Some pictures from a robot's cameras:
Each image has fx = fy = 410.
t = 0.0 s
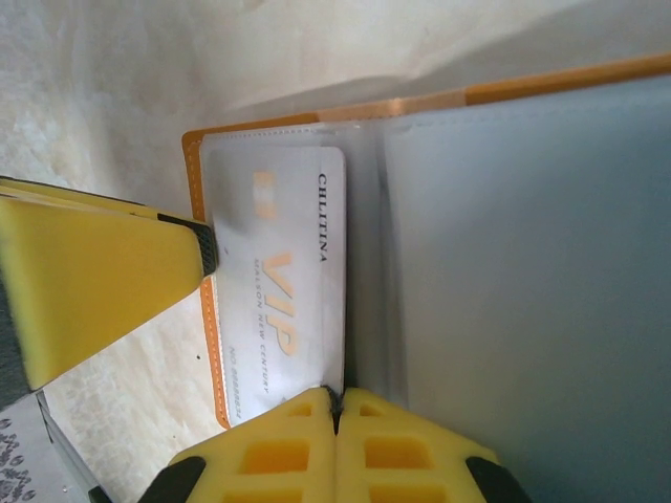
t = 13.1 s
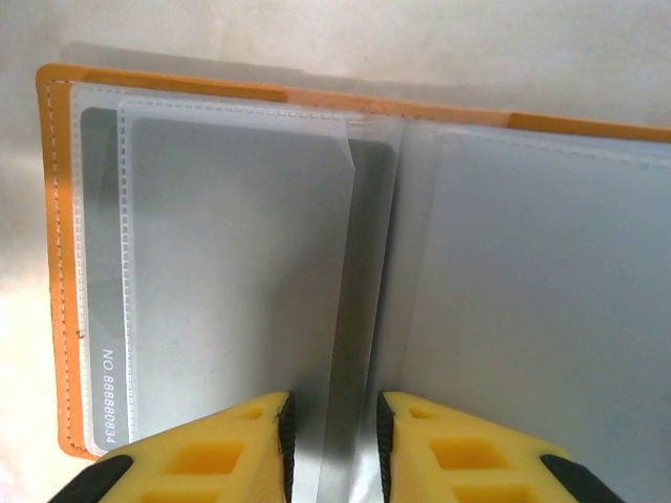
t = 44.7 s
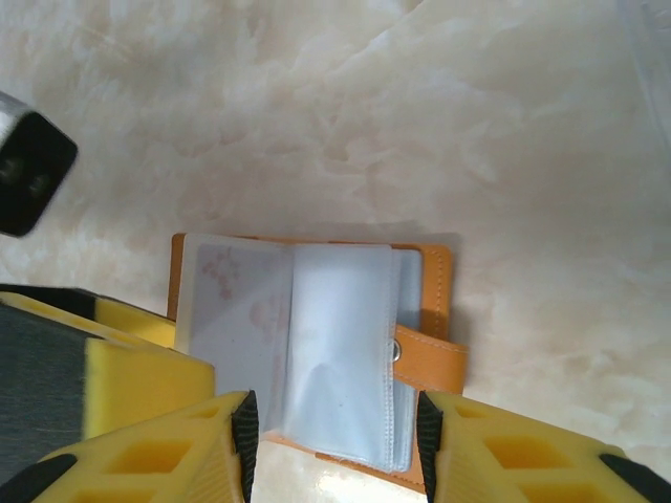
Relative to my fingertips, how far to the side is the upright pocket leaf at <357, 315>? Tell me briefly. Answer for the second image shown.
Close to 0.4 centimeters right.
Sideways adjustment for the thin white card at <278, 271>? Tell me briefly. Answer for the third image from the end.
1.4 centimeters left or so.
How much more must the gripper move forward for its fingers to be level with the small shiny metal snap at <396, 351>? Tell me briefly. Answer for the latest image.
6.5 centimeters or so.
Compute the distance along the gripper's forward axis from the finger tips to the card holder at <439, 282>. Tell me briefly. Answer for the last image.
About 7.8 centimeters, forward only.
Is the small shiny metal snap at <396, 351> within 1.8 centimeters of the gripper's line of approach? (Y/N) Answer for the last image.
N.
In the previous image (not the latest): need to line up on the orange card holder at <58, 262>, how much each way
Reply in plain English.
7.3 centimeters left and 2.4 centimeters up to line up with the orange card holder at <58, 262>.
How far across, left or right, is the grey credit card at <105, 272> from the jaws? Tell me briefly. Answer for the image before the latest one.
Close to 5.7 centimeters left.
